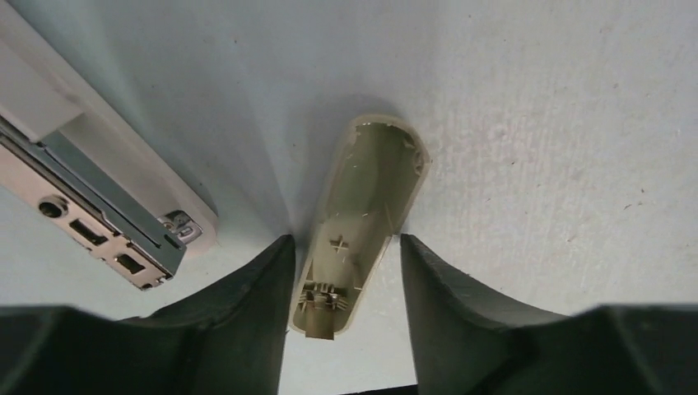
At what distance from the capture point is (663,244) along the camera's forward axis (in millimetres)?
168

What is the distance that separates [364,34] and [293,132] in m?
0.040

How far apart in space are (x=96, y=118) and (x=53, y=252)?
79 mm

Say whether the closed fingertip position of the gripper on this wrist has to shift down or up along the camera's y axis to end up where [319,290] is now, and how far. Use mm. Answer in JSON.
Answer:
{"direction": "down", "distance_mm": 24}

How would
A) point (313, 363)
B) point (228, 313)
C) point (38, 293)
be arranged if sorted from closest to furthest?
point (228, 313), point (38, 293), point (313, 363)

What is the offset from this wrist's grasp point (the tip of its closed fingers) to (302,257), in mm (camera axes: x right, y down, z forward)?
(-20, 8, 6)

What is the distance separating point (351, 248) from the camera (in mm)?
151

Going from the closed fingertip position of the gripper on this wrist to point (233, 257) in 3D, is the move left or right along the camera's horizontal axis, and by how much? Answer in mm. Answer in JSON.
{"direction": "left", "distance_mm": 50}

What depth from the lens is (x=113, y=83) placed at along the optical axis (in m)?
0.110

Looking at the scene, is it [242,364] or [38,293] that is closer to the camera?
[242,364]

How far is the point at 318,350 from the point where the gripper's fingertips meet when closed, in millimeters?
88

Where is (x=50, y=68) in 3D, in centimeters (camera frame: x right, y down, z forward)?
(-8.4, -3.7, 9.9)

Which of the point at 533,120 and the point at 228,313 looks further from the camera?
the point at 533,120

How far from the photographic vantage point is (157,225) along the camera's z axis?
0.116 meters

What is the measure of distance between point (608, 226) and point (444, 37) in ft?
0.391

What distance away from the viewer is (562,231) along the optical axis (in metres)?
0.159

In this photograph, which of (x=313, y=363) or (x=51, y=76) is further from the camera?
(x=313, y=363)

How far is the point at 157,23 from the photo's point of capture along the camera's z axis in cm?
10.2

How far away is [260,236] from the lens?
0.490 feet

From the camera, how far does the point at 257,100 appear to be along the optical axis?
0.382ft

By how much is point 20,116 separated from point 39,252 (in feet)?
0.283

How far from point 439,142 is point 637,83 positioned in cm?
7.0

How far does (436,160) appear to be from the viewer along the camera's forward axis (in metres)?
0.134

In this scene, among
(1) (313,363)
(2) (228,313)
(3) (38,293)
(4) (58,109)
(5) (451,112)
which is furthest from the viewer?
(1) (313,363)

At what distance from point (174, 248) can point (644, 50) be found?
170 millimetres

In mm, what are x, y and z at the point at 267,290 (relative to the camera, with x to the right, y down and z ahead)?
(-23, 26, 98)

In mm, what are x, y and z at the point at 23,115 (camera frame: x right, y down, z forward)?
(-83, -21, 89)
